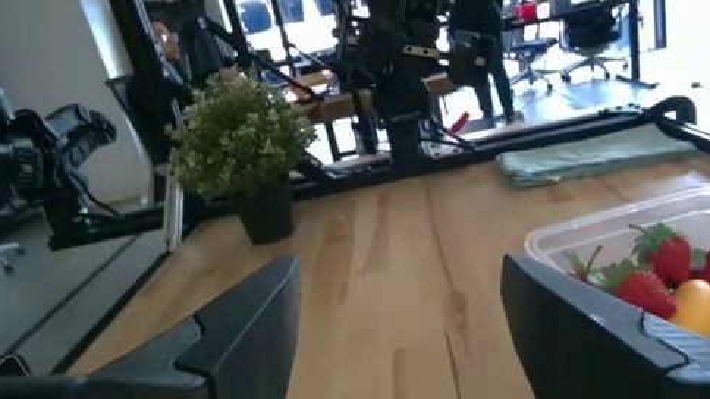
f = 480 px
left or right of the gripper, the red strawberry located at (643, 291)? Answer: Right.
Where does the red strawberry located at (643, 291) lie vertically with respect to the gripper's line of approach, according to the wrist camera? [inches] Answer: Down by 4.3 inches.
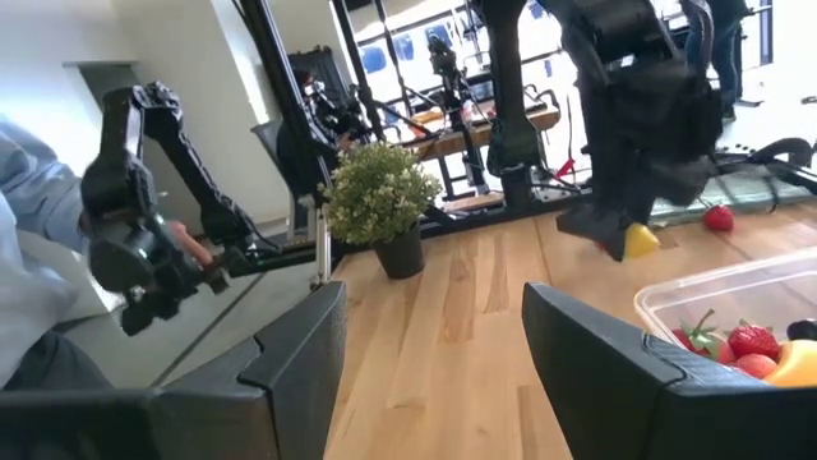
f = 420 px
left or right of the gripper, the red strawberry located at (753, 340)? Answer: Right.
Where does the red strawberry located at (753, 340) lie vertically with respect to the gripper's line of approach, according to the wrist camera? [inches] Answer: Down by 5.4 inches.
